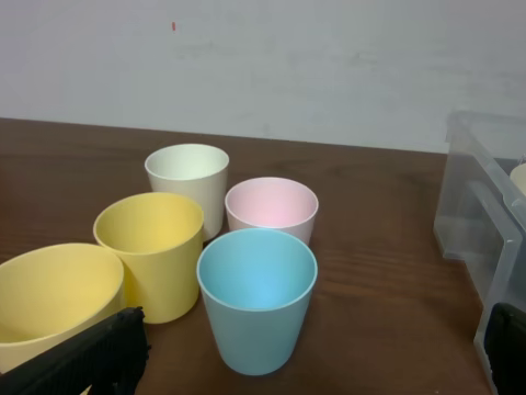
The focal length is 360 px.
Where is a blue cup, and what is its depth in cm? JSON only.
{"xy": [256, 264], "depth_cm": 27.3}
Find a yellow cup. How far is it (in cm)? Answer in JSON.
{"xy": [147, 226], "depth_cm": 29.6}
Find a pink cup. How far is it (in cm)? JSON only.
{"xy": [269, 202], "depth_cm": 33.5}
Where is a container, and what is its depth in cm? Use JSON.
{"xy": [519, 261], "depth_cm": 23.8}
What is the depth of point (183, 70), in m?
0.558
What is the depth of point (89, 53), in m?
0.548
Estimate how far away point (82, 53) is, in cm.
54.8
